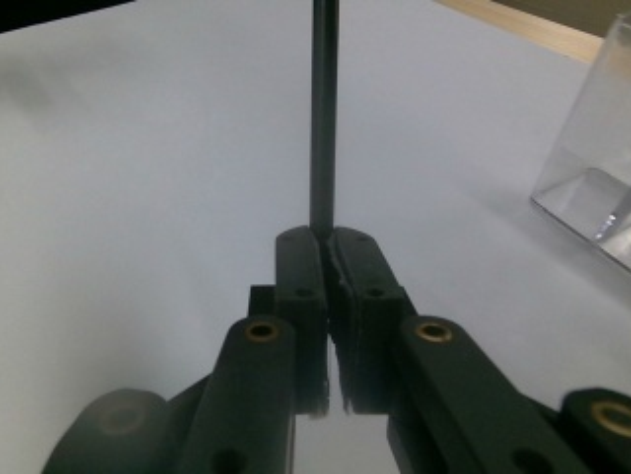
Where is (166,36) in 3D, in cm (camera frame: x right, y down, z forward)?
(-15.1, -20.3, 42.2)

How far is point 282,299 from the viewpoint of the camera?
76mm

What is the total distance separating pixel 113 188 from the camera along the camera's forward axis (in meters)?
0.270

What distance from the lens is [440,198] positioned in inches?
10.20

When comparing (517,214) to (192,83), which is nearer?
(517,214)

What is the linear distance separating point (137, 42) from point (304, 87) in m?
0.197

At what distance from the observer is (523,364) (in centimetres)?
19.1

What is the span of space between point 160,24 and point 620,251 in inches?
17.67

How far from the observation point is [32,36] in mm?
432

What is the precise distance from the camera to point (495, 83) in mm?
344

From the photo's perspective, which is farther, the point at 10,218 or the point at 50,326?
the point at 10,218

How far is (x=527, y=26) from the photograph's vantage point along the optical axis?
45.8cm

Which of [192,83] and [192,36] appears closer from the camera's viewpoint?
[192,83]

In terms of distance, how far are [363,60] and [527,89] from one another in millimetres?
132

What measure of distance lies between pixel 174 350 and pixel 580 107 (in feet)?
0.724

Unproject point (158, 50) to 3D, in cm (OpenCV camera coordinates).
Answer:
(-15.1, -18.0, 40.0)

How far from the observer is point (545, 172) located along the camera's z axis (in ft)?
0.786
